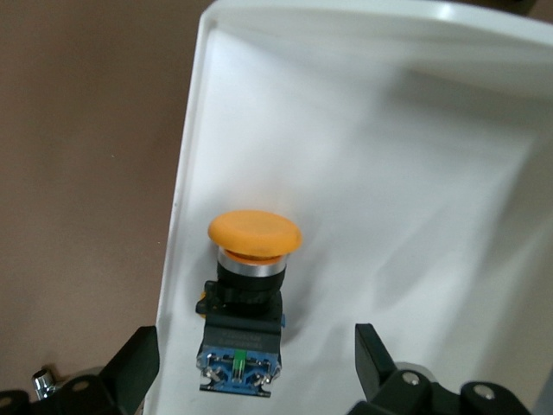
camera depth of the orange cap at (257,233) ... 13.0 cm
